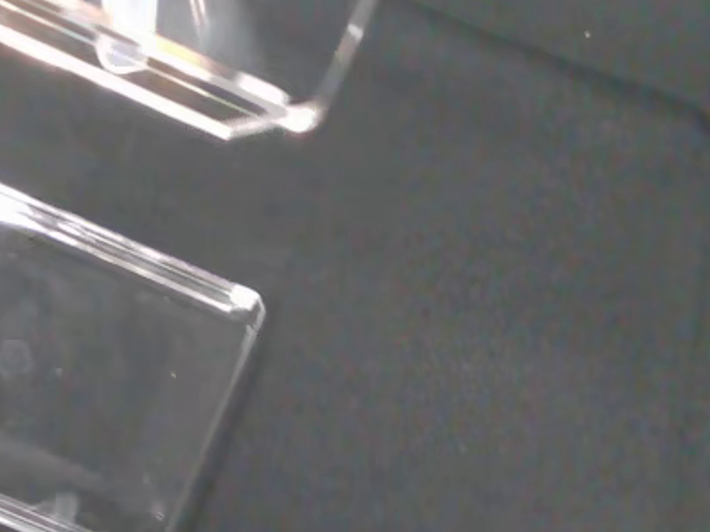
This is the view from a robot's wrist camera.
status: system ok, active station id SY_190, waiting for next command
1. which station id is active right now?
SY_190
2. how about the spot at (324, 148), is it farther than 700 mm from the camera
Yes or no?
no
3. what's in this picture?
a blurry close-up of two clear, see-through plastic-looking pieces with shiny edges on a dark grey surface.
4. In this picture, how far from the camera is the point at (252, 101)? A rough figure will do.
about 151 mm
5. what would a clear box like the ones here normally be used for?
storing or displaying small things
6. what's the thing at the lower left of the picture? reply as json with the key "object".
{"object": "clear plastic-looking box or lid"}
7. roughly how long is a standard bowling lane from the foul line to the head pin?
it's about 60 feet, or a bit over 18 metres.
